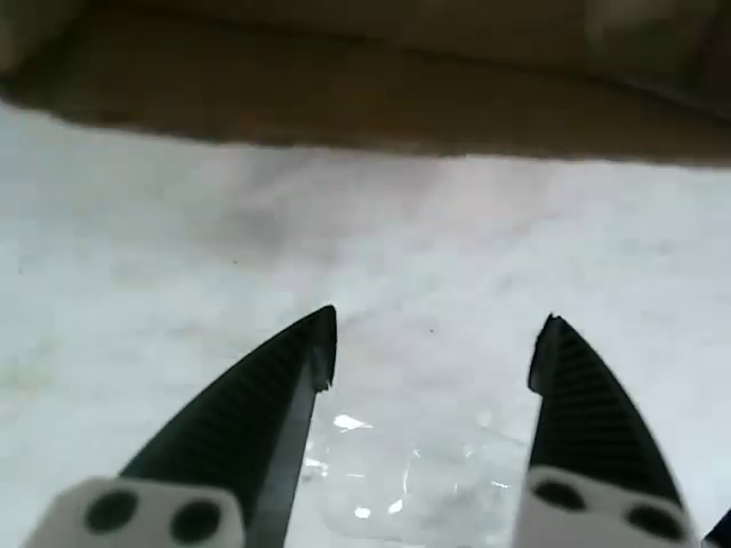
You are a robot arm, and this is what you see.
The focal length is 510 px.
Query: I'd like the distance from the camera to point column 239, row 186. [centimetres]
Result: That's 13.7 centimetres.
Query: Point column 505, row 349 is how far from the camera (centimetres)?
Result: Its depth is about 20.6 centimetres.
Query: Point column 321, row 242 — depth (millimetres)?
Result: Looks like 155 millimetres.
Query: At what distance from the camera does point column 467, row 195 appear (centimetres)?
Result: Close to 16.4 centimetres.
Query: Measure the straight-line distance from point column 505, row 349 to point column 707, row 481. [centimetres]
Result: About 22.8 centimetres.
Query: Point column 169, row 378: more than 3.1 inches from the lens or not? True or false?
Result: true
